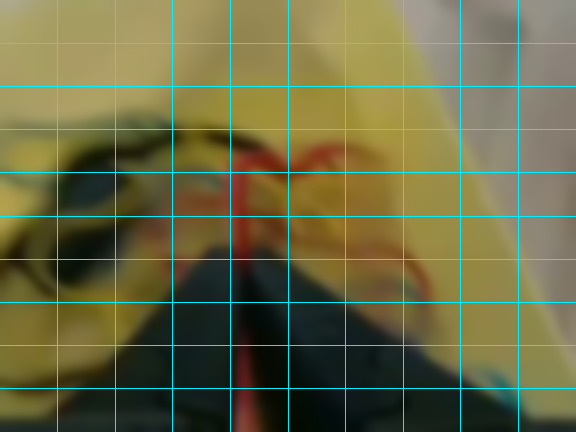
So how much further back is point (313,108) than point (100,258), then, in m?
Around 0.043 m, I think.
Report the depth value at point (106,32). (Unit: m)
It's 0.287 m away.
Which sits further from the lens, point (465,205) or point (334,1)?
I think point (334,1).
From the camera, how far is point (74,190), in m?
It's roughly 0.255 m from the lens.
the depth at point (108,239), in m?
Its depth is about 0.252 m.
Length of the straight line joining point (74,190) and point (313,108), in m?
roughly 0.108 m
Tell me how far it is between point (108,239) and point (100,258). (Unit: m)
I'd say 0.008 m.
